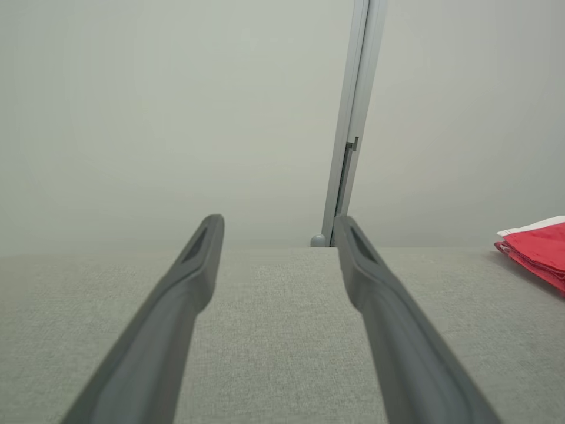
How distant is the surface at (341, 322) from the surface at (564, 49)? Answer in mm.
872

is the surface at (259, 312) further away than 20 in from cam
No

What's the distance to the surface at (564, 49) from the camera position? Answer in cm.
64.1

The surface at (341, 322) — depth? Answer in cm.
29.9

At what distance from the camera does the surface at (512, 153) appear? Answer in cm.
73.8

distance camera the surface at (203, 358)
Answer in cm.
25.2

